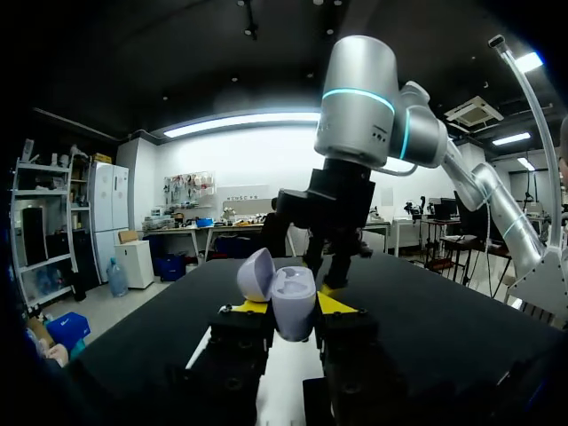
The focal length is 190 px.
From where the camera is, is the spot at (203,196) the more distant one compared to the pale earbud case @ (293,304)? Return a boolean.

true

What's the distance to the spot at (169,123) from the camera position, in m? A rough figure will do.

2.6 m

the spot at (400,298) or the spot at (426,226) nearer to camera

the spot at (400,298)

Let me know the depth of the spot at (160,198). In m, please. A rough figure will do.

3.0 m

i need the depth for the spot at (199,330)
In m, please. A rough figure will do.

0.2 m

